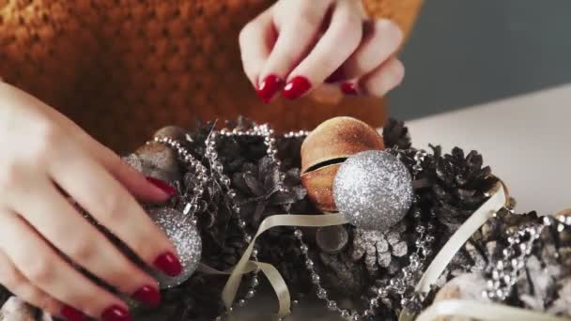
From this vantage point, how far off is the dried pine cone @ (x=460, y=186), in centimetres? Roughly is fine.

49 cm

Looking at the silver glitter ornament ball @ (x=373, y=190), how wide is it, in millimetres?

40 mm

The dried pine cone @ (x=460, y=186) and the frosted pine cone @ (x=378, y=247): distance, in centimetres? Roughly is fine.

5 cm

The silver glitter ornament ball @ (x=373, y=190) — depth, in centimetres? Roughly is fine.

48 cm

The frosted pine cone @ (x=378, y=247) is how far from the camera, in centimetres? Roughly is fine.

49 cm

